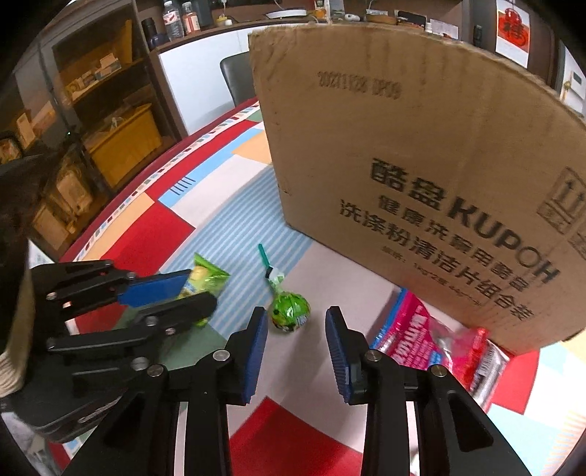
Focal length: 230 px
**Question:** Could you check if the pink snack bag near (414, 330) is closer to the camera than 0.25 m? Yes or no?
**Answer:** yes

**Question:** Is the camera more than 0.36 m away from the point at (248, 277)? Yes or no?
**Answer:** no

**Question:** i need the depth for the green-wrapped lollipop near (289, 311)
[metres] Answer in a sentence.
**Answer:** It's roughly 0.127 m from the lens.

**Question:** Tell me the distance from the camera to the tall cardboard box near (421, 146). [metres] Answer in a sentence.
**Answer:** It's 0.065 m away.

